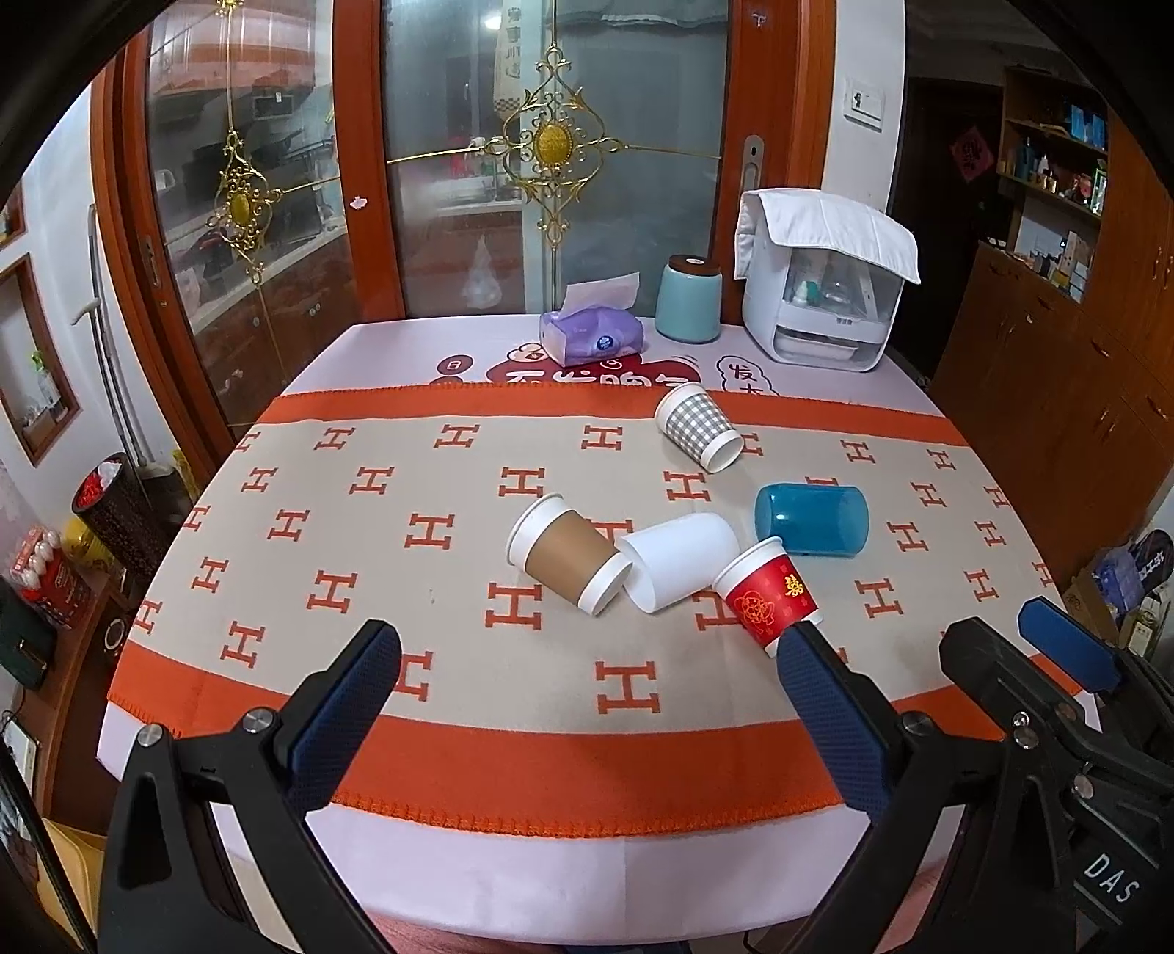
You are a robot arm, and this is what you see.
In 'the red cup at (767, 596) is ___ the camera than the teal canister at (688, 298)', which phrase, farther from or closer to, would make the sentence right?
closer to

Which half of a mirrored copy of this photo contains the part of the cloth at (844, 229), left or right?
left

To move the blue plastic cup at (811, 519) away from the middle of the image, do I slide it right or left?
right

